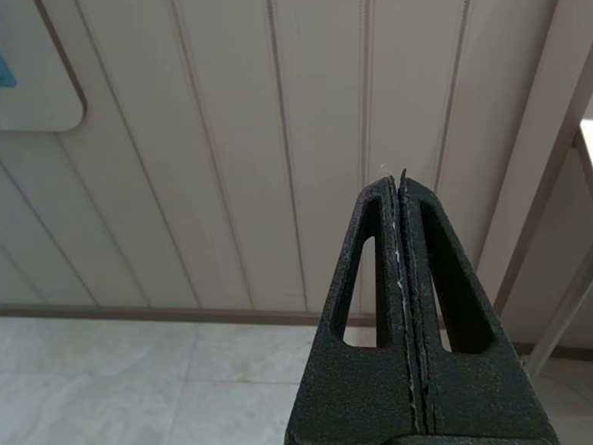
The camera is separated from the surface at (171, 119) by 77 centimeters.
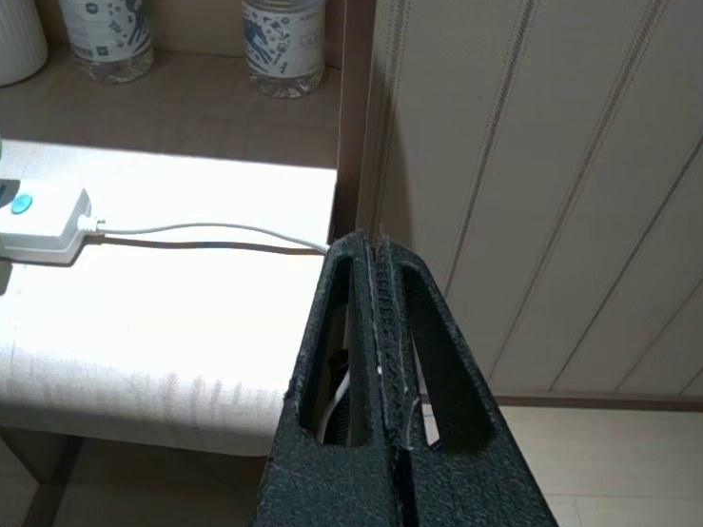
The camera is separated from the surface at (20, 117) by 47 centimeters.
